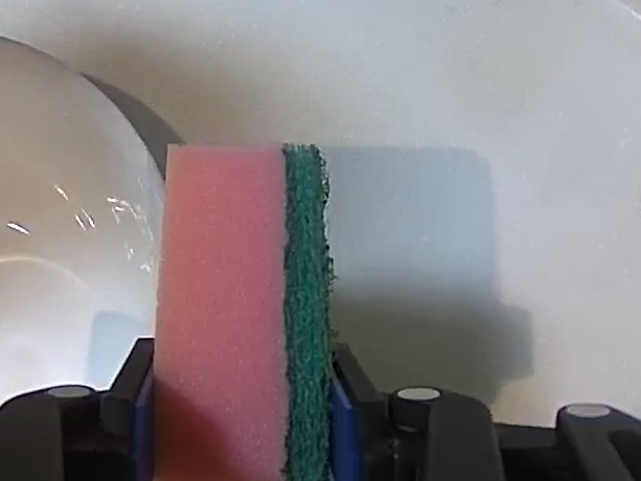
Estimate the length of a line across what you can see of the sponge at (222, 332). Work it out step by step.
Real size: about 2.8 cm
Edges: (155, 331), (328, 334)
Size in pixels = sqrt((328 - 155)^2 + (334 - 331)^2) = 173 px
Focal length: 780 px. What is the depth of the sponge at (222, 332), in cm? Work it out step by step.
Depth = focal length * real size / size in pixels = 780 * 2.8 / 173 = 12.6 cm
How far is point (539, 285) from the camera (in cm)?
26.3
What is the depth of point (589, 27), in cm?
31.5
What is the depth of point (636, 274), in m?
0.265
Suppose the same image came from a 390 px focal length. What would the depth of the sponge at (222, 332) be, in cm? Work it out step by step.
Depth = focal length * real size / size in pixels = 390 * 2.8 / 173 = 6.3 cm
